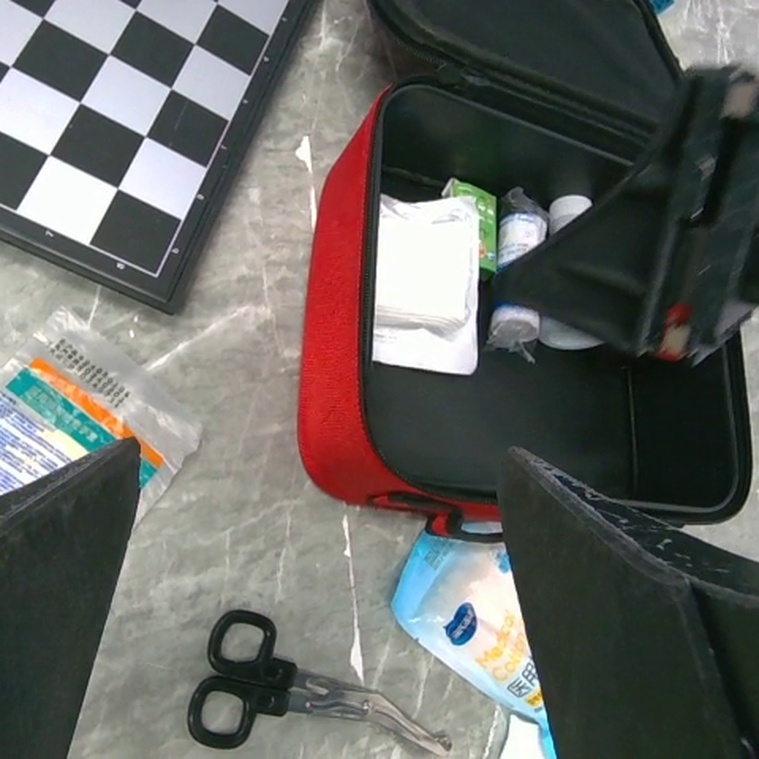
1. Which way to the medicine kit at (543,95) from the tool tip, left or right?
My answer: right.
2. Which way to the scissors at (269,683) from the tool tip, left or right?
My answer: left.
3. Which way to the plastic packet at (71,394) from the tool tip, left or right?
My answer: left.
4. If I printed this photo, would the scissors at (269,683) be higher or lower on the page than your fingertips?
In the photo, the scissors at (269,683) appears lower than the fingertips.
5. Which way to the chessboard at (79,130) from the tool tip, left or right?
My answer: left.
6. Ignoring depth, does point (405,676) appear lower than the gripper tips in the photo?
Yes.
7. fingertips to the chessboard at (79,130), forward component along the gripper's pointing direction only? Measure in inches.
8.6 in along the approach axis.
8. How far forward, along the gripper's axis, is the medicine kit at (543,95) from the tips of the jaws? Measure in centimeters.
27.0 cm more.
